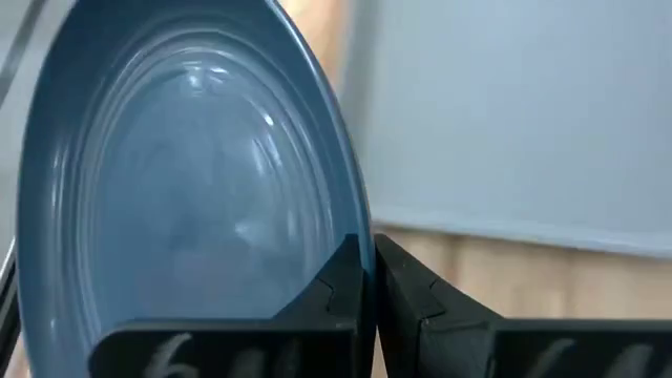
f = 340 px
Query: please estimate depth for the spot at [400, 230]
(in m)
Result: Roughly 0.320 m
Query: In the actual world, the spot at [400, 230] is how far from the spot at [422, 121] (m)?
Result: Roughly 0.114 m
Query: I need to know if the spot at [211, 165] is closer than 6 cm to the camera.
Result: No
